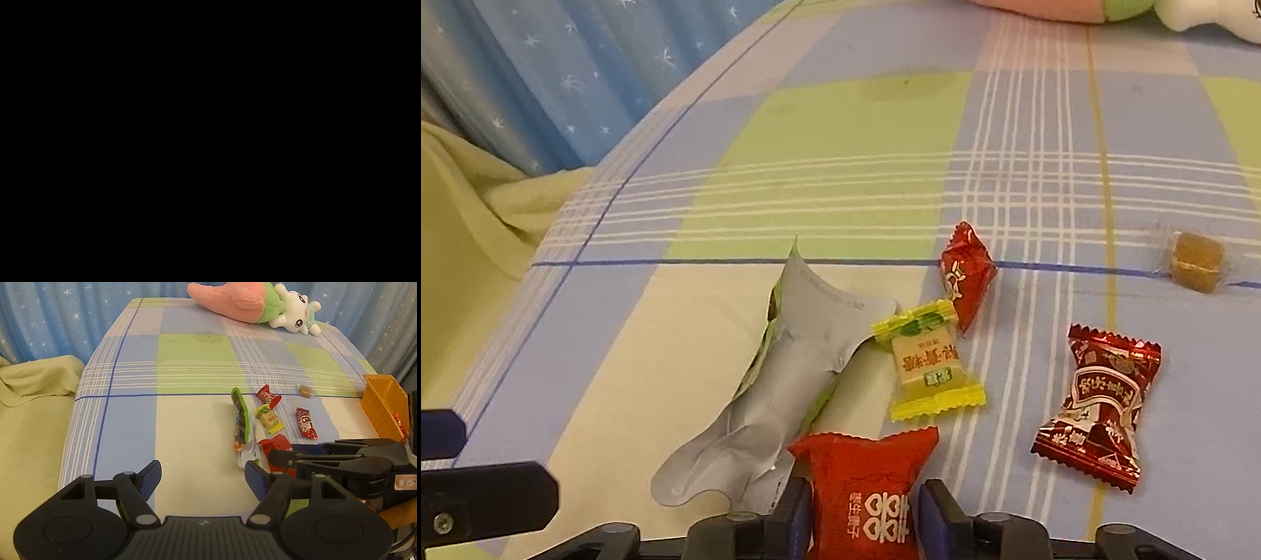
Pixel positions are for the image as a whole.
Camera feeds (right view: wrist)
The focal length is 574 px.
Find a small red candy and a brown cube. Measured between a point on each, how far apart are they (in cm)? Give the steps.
Small red candy: at (966, 271), depth ≈ 20.4 cm
Brown cube: at (1195, 263), depth ≈ 18.9 cm
Gap across the image ≈ 8.9 cm
Depth gap = 20.4 - 18.9 = 1.5 cm
Distance = √(gap across the image² + depth gap²) = √(8.9² + 1.5²) = 9.0 cm
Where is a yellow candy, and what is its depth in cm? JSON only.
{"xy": [926, 371], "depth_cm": 19.2}
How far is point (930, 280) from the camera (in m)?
0.231
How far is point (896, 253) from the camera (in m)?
0.246
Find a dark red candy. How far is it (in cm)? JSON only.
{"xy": [1098, 408], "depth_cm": 16.1}
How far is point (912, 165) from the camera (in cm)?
28.1
